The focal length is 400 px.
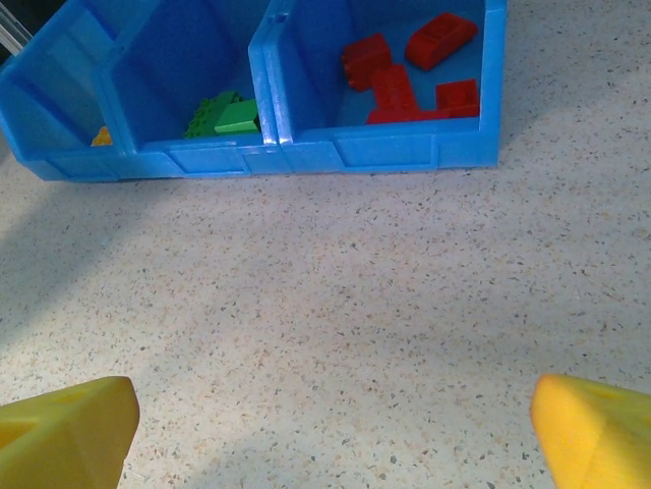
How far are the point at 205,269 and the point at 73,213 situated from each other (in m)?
0.206

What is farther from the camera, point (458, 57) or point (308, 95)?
point (458, 57)

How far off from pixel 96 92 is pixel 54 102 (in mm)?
155

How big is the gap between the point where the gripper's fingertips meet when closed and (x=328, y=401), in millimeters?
163

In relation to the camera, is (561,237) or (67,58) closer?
(561,237)

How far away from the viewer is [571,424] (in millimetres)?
80

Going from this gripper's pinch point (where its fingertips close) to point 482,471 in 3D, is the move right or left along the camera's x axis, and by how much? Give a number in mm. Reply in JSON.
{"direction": "right", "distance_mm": 79}

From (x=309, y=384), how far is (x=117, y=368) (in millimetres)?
159

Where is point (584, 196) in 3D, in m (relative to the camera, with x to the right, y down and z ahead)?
(0.172, -0.035, 0.264)

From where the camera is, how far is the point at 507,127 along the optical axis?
31.3 cm

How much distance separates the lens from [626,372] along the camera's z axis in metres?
0.207

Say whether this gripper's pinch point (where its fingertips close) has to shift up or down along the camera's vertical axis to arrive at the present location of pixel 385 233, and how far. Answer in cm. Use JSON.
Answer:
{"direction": "up", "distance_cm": 4.6}

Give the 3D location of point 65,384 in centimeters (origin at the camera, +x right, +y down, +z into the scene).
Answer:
(-20.7, 10.7, 31.1)

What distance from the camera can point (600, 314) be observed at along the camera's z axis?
0.738 feet

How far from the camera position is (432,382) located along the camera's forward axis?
233 millimetres

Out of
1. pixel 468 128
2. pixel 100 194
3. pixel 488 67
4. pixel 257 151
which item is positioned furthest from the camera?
pixel 100 194

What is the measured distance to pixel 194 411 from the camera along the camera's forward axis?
268 millimetres

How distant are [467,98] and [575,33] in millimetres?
134

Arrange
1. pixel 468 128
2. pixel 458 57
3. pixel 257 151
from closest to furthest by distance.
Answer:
pixel 468 128 → pixel 257 151 → pixel 458 57

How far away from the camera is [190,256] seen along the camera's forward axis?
342mm

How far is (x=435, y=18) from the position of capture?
1.212 ft

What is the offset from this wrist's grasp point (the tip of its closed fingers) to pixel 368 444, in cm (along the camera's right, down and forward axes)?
(2.2, 7.7, 13.3)

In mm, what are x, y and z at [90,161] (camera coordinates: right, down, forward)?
(-228, -84, 379)

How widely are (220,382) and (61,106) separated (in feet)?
1.241

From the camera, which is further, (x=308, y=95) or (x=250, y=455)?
(x=308, y=95)

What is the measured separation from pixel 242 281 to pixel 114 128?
17.6 cm

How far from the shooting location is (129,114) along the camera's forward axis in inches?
13.30
